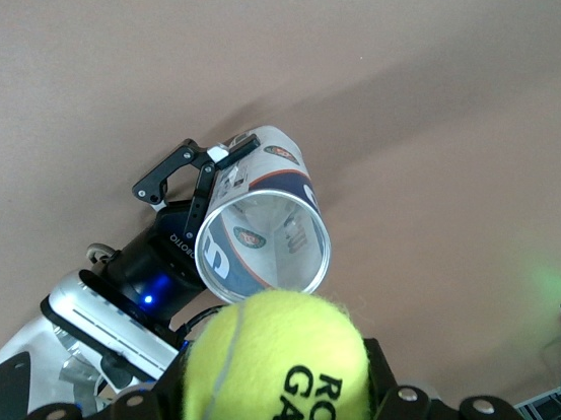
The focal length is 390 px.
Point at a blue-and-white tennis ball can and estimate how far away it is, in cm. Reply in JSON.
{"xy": [263, 239], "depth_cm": 32.2}
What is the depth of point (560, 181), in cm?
47.9
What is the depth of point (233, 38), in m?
0.354
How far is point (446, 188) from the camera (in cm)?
46.1
